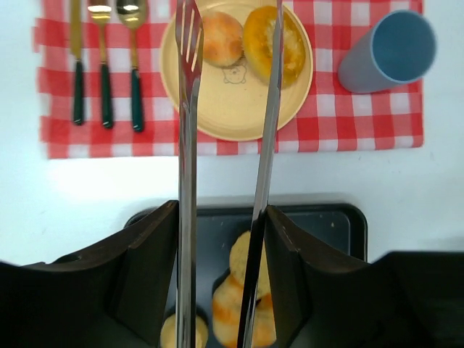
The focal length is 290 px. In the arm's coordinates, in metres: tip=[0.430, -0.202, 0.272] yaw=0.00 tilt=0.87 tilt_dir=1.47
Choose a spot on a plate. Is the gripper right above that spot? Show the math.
Plate: at (233, 96)
Going straight down, the gripper lands at: (206, 184)
Error right in the picture ≈ 0.035 m
Error up in the picture ≈ 0.122 m
Picture right, in the arm's axes = (cos(yaw), sin(yaw)) = (cos(0.00), sin(0.00)) = (1.000, 0.000)
Picture up, in the arm's axes = (-sin(yaw), cos(yaw)) = (0.000, 1.000)
Move = error right × picture right + error up × picture up = 0.035 × (1.000, 0.000) + 0.122 × (0.000, 1.000) = (0.035, 0.122) m
Target = tip + move = (0.430, -0.202) + (0.035, 0.122) = (0.465, -0.080) m
Distance to move = √(0.035² + 0.122²) = 0.127 m
Lined up (within 0.02 m)? 0.127 ≥ 0.02, so no
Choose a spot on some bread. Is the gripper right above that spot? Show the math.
Bread: at (222, 30)
Going straight down, the gripper lands at: (206, 184)
Error right in the picture ≈ 0.017 m
Error up in the picture ≈ 0.189 m
Picture right, in the arm's axes = (cos(yaw), sin(yaw)) = (cos(0.00), sin(0.00)) = (1.000, 0.000)
Picture up, in the arm's axes = (-sin(yaw), cos(yaw)) = (0.000, 1.000)
Move = error right × picture right + error up × picture up = 0.017 × (1.000, 0.000) + 0.189 × (0.000, 1.000) = (0.017, 0.189) m
Target = tip + move = (0.430, -0.202) + (0.017, 0.189) = (0.447, -0.013) m
Distance to move = √(0.017² + 0.189²) = 0.190 m
Lined up (within 0.02 m)? 0.190 ≥ 0.02, so no
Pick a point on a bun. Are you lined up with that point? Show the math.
Bun: at (239, 253)
Going straight down, the gripper lands at: (206, 184)
Error right in the picture ≈ 0.043 m
Error up in the picture ≈ -0.088 m
Picture right, in the arm's axes = (cos(yaw), sin(yaw)) = (cos(0.00), sin(0.00)) = (1.000, 0.000)
Picture up, in the arm's axes = (-sin(yaw), cos(yaw)) = (0.000, 1.000)
Move = error right × picture right + error up × picture up = 0.043 × (1.000, 0.000) + (-0.088) × (0.000, 1.000) = (0.043, -0.088) m
Target = tip + move = (0.430, -0.202) + (0.043, -0.088) = (0.473, -0.290) m
Distance to move = √(0.043² + (-0.088)²) = 0.098 m
Lined up (within 0.02 m)? 0.098 ≥ 0.02, so no
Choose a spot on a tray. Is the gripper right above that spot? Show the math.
Tray: at (338, 225)
Going straight down, the gripper lands at: (206, 184)
Error right in the picture ≈ 0.195 m
Error up in the picture ≈ -0.059 m
Picture right, in the arm's axes = (cos(yaw), sin(yaw)) = (cos(0.00), sin(0.00)) = (1.000, 0.000)
Picture up, in the arm's axes = (-sin(yaw), cos(yaw)) = (0.000, 1.000)
Move = error right × picture right + error up × picture up = 0.195 × (1.000, 0.000) + (-0.059) × (0.000, 1.000) = (0.195, -0.059) m
Target = tip + move = (0.430, -0.202) + (0.195, -0.059) = (0.625, -0.261) m
Distance to move = √(0.195² + (-0.059)²) = 0.204 m
Lined up (within 0.02 m)? 0.204 ≥ 0.02, so no
